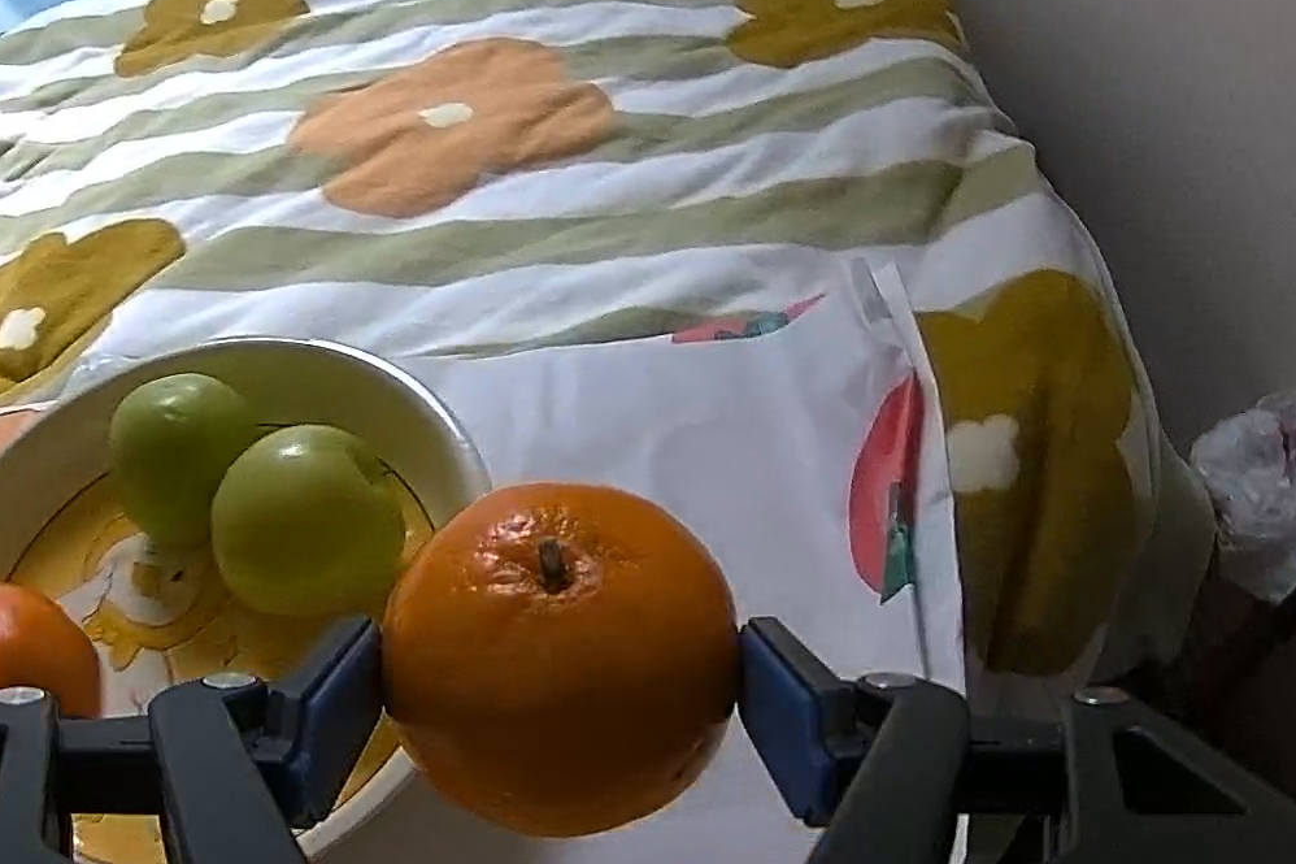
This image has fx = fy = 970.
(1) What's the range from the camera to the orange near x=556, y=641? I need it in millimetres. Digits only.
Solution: 119
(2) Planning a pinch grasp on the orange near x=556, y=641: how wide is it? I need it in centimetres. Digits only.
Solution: 4.8
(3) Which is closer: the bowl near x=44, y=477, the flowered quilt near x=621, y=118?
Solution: bowl
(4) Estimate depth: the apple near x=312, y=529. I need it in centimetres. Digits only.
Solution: 25.3
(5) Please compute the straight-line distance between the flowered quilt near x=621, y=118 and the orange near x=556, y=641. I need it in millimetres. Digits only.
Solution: 744
